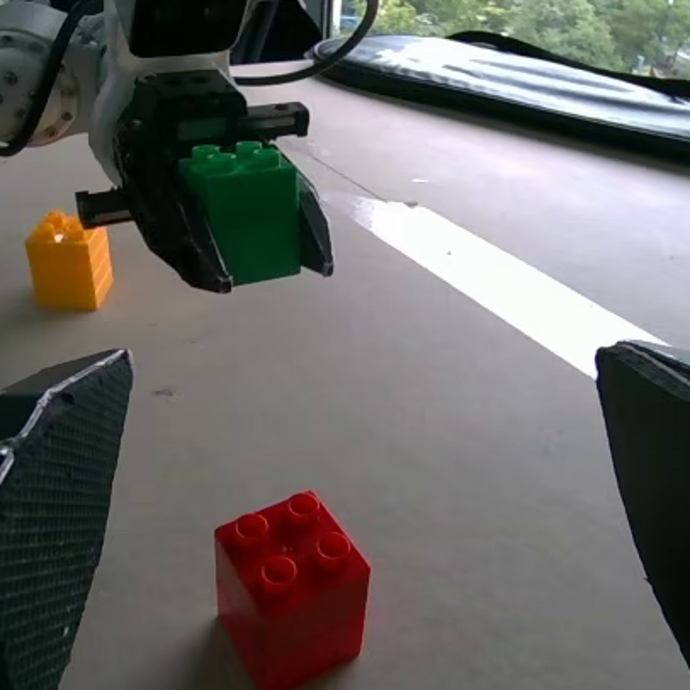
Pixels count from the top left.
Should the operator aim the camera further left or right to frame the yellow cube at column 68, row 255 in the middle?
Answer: left
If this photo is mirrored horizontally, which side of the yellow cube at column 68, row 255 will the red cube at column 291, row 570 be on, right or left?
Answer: left
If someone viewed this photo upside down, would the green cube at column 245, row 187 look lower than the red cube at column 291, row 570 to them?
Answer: yes
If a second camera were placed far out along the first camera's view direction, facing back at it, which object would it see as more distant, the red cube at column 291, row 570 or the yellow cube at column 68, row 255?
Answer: the red cube
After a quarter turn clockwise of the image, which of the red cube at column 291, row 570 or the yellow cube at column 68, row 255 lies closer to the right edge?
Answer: the yellow cube
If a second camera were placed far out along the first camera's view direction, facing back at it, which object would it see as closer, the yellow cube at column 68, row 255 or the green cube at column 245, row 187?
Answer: the yellow cube
